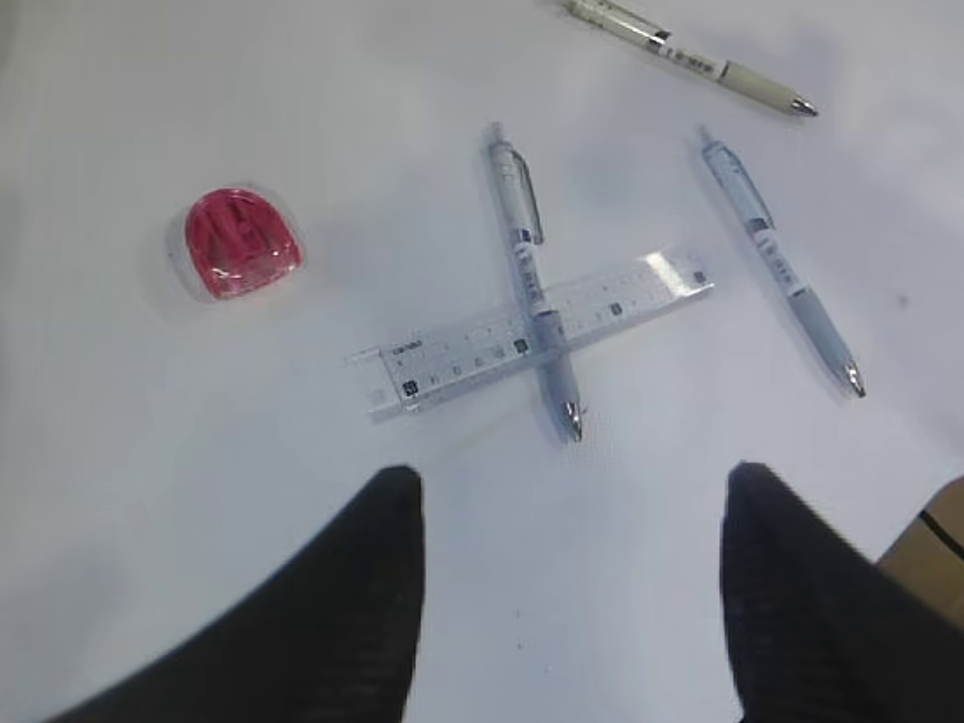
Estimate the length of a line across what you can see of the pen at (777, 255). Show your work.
Physical size ≈ 14.9 cm
Opposite edges: (703, 128), (859, 395)
Apparent size = sqrt((859 - 703)^2 + (395 - 128)^2) = 309 px
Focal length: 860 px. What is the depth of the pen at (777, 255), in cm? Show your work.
Depth = focal length * physical size / apparent size = 860 * 14.9 / 309 = 41.5 cm
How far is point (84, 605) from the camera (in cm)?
29.4
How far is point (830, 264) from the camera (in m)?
0.423
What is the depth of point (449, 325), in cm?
35.5
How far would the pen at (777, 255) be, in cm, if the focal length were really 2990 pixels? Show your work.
Depth = focal length * physical size / apparent size = 2990 * 14.9 / 309 = 144.2 cm
